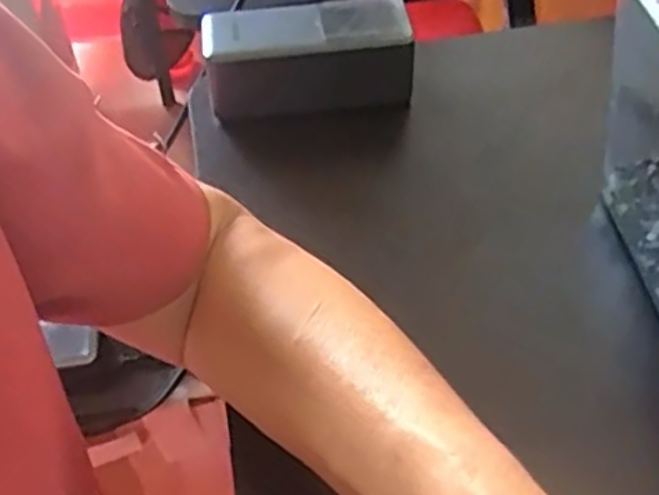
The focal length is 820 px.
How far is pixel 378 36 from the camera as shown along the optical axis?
0.510m

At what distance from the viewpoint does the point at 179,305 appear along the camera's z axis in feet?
1.160

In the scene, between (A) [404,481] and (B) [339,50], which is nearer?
(A) [404,481]

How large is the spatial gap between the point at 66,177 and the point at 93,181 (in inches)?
0.46

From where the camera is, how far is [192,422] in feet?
2.509

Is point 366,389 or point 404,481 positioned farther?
point 366,389

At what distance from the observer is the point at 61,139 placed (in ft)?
0.931

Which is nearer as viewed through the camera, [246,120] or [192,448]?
[246,120]

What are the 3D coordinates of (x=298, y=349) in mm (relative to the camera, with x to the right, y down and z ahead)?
(-11, 37, 300)

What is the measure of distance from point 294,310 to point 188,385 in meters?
0.451

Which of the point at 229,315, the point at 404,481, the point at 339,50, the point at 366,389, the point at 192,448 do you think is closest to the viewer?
the point at 404,481

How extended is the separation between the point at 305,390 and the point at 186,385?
0.463 metres

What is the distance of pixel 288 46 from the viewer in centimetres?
51.5

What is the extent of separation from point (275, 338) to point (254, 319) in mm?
14

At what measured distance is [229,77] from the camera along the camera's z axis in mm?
509

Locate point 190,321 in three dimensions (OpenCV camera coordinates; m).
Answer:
(-0.060, 0.032, 0.353)

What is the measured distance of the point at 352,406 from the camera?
0.274 metres

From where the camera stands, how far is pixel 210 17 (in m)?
0.533

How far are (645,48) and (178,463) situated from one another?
1.969 ft

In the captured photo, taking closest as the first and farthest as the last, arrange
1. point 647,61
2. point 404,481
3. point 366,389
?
point 404,481, point 366,389, point 647,61

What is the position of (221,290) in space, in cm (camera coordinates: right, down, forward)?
(-4.4, 1.7, 33.2)

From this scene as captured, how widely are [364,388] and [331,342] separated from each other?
0.084 ft

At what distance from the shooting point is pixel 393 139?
0.546m
